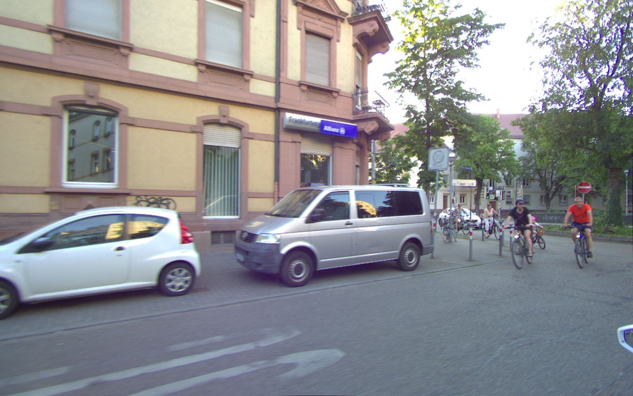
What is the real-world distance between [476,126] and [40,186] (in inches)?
567

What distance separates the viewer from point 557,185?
52.0 meters

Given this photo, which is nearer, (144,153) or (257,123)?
(144,153)

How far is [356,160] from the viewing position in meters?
13.8

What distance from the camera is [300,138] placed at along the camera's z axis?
1160 centimetres

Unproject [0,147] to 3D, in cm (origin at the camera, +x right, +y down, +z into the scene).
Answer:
(-733, -118, 746)

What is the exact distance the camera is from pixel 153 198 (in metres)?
9.13

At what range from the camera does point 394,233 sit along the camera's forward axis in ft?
24.5

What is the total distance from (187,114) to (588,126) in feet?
64.9

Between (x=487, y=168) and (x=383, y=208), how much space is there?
1768 inches

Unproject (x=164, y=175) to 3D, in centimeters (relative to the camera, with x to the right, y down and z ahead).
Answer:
(-440, -69, 925)

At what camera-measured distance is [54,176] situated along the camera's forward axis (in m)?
7.94

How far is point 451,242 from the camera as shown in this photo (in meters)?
12.3

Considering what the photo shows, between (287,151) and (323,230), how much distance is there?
5.20 m

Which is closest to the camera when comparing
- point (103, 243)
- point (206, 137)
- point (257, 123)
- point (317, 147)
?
point (103, 243)

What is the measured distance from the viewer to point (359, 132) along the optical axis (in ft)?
43.3

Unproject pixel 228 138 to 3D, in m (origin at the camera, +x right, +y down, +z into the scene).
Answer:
(-2.89, -1.90, 10.39)

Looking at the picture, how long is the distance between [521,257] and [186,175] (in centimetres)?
945

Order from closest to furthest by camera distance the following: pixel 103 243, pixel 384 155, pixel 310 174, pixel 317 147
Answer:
pixel 103 243 < pixel 317 147 < pixel 310 174 < pixel 384 155

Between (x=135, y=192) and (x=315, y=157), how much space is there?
9.58m

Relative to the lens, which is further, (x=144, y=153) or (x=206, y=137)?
(x=206, y=137)

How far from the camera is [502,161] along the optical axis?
155 feet
